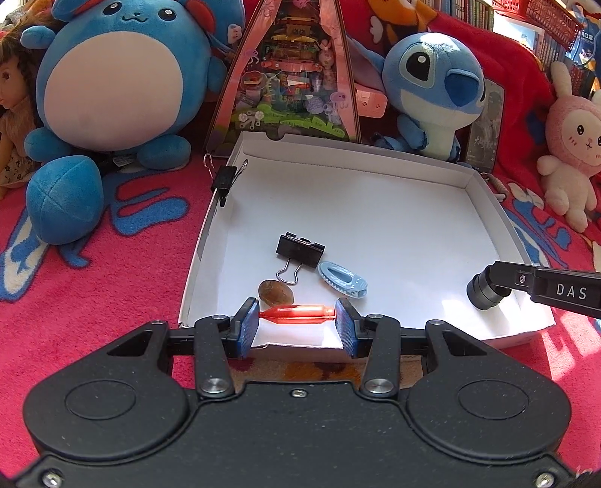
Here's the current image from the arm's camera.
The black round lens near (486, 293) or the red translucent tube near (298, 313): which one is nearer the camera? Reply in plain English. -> The red translucent tube is nearer the lens.
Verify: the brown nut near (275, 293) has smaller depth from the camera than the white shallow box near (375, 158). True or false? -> true
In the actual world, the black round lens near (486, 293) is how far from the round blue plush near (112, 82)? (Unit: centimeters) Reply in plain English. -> Somewhere around 37.1 centimetres.
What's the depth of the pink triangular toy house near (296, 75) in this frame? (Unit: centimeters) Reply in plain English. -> Looks like 25.7 centimetres.
